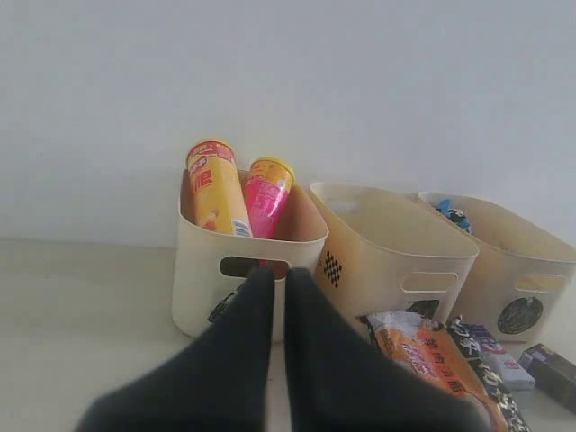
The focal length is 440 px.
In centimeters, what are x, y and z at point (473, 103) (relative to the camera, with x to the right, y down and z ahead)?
(30.0, -14.8, 71.1)

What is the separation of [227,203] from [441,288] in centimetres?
28.1

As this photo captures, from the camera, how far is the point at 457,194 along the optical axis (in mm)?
788

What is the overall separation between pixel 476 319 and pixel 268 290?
59.7 centimetres

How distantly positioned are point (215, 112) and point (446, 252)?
376mm

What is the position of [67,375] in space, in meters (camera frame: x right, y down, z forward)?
(-0.213, 0.175, 0.436)

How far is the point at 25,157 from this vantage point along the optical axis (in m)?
0.602

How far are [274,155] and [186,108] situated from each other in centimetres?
14.7

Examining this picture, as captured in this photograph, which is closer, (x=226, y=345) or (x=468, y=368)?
(x=226, y=345)

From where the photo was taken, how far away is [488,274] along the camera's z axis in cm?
59.1

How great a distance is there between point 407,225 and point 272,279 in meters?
0.621

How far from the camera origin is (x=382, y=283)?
525 mm

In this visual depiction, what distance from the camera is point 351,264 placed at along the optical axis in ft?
1.791

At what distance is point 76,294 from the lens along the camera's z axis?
0.561 m

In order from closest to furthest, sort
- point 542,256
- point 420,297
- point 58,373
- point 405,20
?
point 58,373, point 420,297, point 405,20, point 542,256

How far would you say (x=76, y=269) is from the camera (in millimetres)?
615

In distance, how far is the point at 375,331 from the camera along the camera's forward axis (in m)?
0.510

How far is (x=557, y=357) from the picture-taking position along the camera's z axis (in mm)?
571

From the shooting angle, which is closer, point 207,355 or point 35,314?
point 207,355

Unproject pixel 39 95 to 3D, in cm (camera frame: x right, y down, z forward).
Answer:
(-31.5, -12.8, 57.3)

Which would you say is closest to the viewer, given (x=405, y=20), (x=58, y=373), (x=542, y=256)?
(x=58, y=373)

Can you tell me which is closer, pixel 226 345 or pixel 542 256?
pixel 226 345

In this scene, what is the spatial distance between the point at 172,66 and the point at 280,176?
8.20 inches
